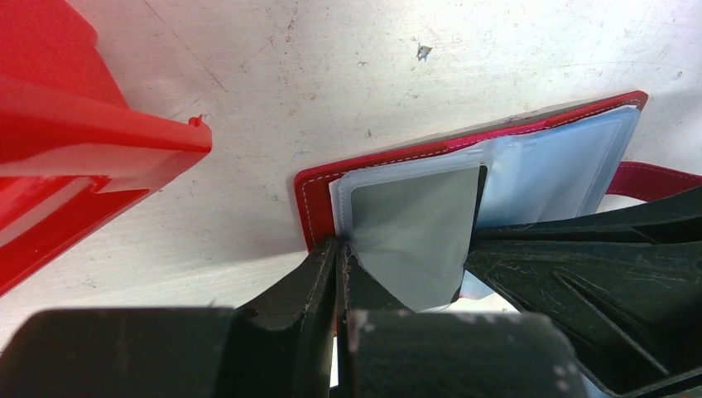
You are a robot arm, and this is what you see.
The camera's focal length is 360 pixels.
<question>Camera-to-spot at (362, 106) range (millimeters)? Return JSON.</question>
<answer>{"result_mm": 117}</answer>
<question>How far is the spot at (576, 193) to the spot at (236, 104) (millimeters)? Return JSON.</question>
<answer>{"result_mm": 162}</answer>
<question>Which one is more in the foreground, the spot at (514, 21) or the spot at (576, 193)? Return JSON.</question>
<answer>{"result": "spot at (514, 21)"}</answer>
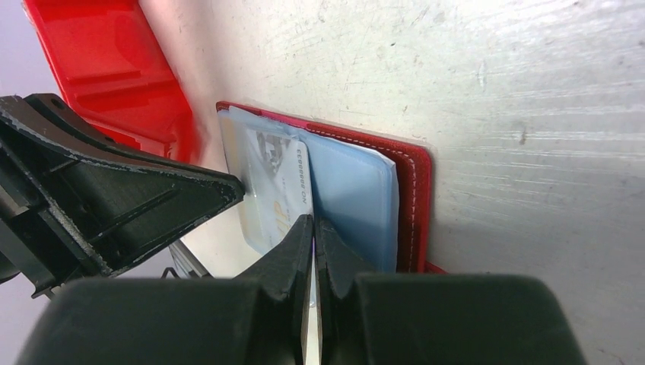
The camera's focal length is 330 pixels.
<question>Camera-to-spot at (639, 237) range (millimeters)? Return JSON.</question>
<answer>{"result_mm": 64}</answer>
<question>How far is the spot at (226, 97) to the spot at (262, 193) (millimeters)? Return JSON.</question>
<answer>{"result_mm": 66}</answer>
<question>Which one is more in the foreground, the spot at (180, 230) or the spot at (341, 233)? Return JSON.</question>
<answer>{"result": "spot at (341, 233)"}</answer>
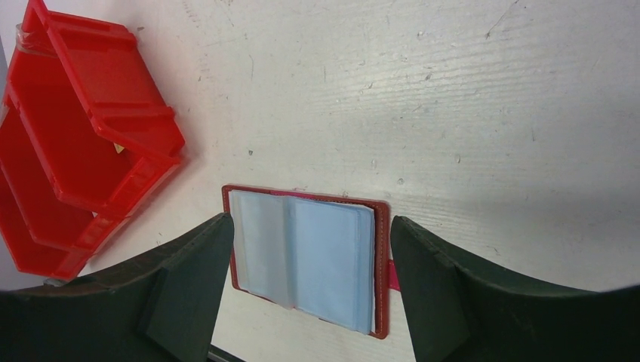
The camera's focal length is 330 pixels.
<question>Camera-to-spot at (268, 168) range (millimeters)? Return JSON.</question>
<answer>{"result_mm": 274}</answer>
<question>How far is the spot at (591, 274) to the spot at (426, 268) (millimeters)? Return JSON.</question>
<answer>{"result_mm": 128}</answer>
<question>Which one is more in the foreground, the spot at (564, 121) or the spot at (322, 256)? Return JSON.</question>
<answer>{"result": "spot at (564, 121)"}</answer>
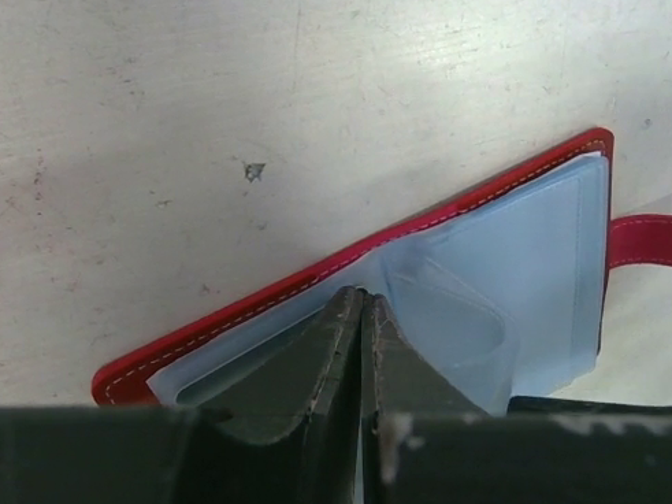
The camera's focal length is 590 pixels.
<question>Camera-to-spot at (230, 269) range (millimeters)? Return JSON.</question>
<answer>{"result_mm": 143}</answer>
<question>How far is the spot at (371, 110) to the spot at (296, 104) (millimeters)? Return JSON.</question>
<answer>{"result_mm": 19}</answer>
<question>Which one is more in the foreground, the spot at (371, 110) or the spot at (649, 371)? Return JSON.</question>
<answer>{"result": "spot at (371, 110)"}</answer>
